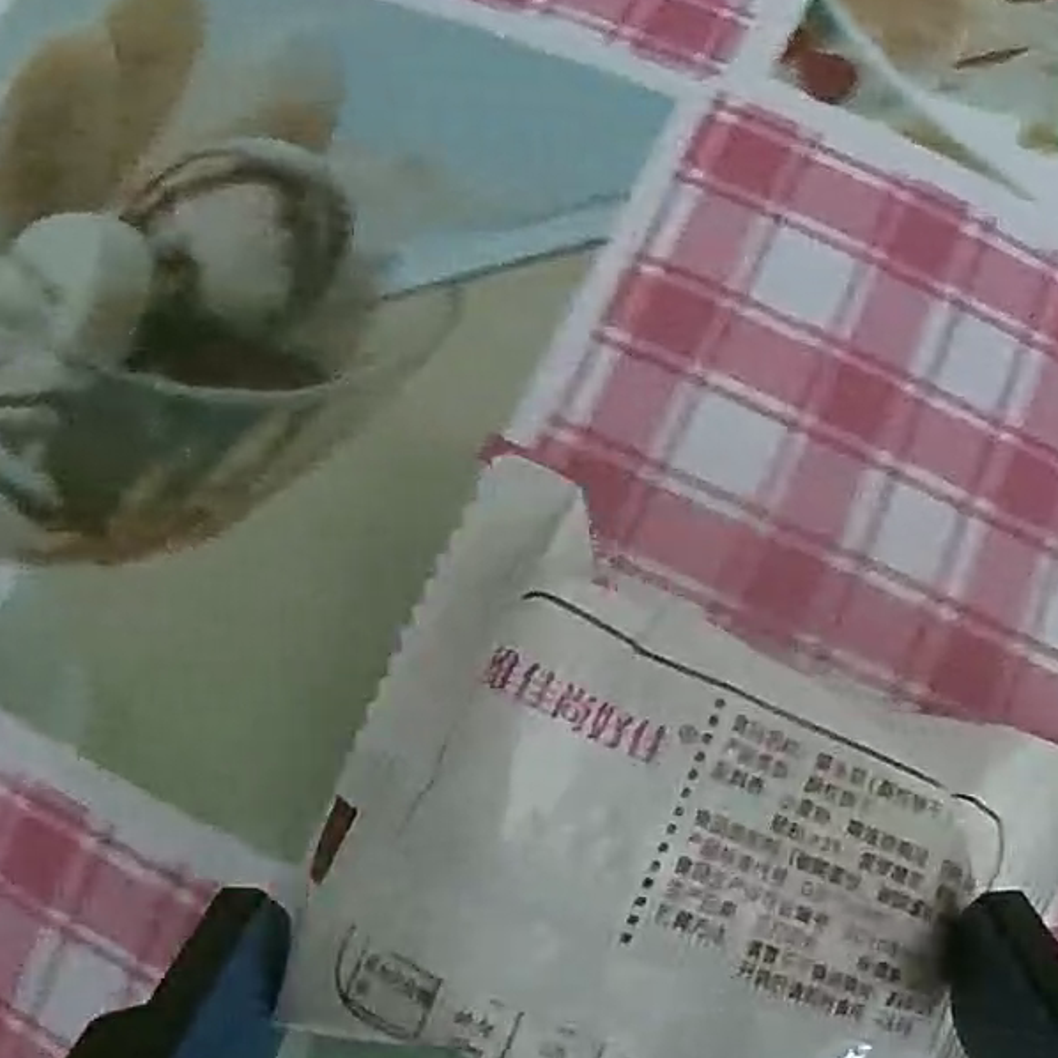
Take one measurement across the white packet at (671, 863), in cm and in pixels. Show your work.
True span ≈ 7.3 cm
Edge pixels: (366, 723), (938, 987)
Apparent span = √((938 − 366)² + (987 − 723)²) = 630 px
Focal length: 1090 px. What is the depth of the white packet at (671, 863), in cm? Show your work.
Distance = focal length × true span / apparent span = 1090 × 7.3 / 630 = 12.6 cm
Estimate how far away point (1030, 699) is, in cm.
13.2
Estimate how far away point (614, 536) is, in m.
0.132
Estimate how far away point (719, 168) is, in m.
0.140
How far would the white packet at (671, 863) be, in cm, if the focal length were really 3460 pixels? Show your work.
Distance = focal length × true span / apparent span = 3460 × 7.3 / 630 = 40.1 cm
